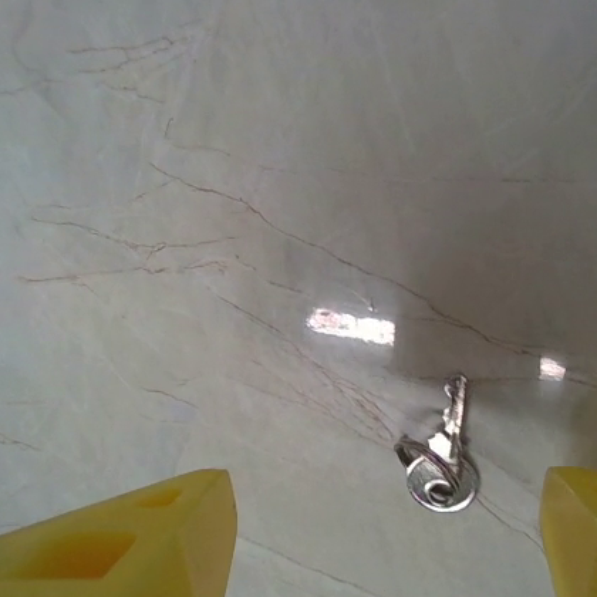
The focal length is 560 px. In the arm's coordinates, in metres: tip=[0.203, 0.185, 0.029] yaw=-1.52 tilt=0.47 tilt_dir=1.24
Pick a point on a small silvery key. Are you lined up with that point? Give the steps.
Small silvery key: at (441, 458)
Where the gripper would land: (432, 433)
Error right in the picture ~ 0.003 m
Error up in the picture ~ -0.005 m
Picture right, in the arm's axes = (cos(yaw), sin(yaw)) = (cos(-1.52), sin(-1.52)) = (0.051, -0.999)
Picture up, in the arm's axes = (-sin(yaw), cos(yaw)) = (0.999, 0.051)
Move = error right * picture right + error up * picture up = 0.003 * (0.051, -0.999) + (-0.005) * (0.999, 0.051) = (-0.005, -0.003) m
New position = tip + move = (0.203, 0.185) + (-0.005, -0.003) = (0.198, 0.182) m
Length of the move = sqrt((-0.005)**2 + (-0.003)**2) = 0.006 m
Lined up (within 0.02 m)? 0.006 < 0.02, so yes
